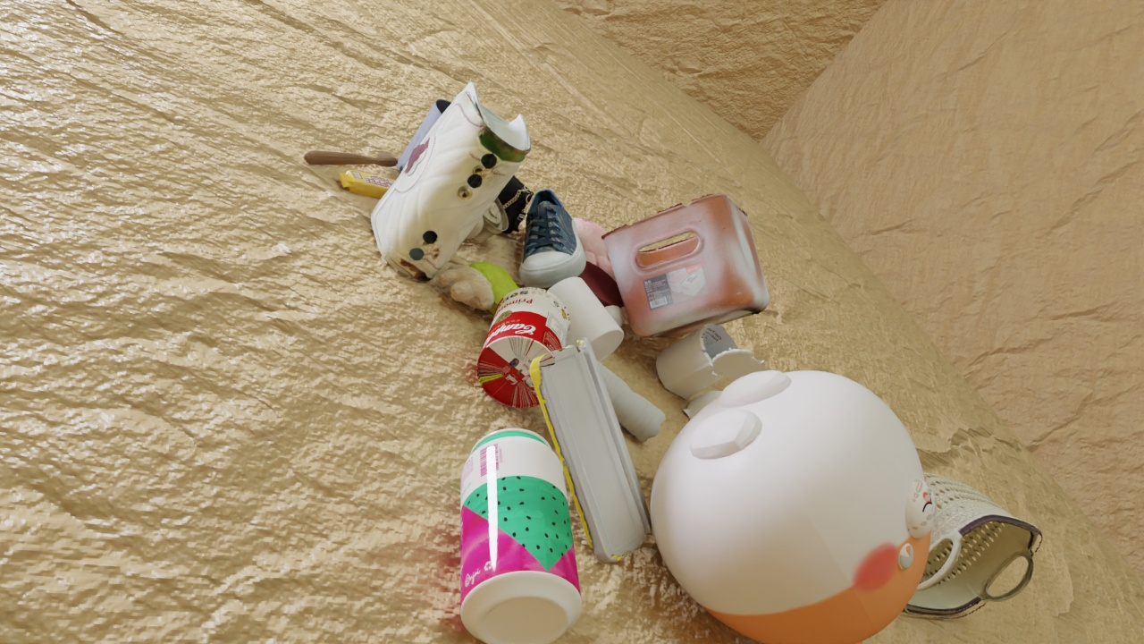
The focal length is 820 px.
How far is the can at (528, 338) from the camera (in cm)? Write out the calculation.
Endpoints: (548, 291), (496, 400)
Real span ≈ 13.1 cm
Span in pixels = √((548 − 496)² + (400 − 291)²) = 121 px
Distance from the camera = focal length × real span ÷ span in pixels = 820 × 13.1 ÷ 121 = 88.8 cm
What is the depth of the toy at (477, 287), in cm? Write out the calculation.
Endpoints: (448, 268), (493, 313)
Real span ≈ 7.5 cm
Span in pixels = √((493 − 448)² + (313 − 268)²) = 64 px
Distance from the camera = focal length × real span ÷ span in pixels = 820 × 7.5 ÷ 64 = 96.1 cm
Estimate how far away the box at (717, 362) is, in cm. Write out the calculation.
Endpoints: (664, 387), (750, 351)
Real span ≈ 12.7 cm
Span in pixels = √((750 − 664)² + (387 − 351)²) = 93 px
Distance from the camera = focal length × real span ÷ span in pixels = 820 × 12.7 ÷ 93 = 112.0 cm
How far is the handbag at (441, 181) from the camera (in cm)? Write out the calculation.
Endpoints: (490, 111), (399, 271)
Real span ≈ 20.8 cm
Span in pixels = √((490 − 399)² + (271 − 111)²) = 184 px
Distance from the camera = focal length × real span ÷ span in pixels = 820 × 20.8 ÷ 184 = 92.7 cm
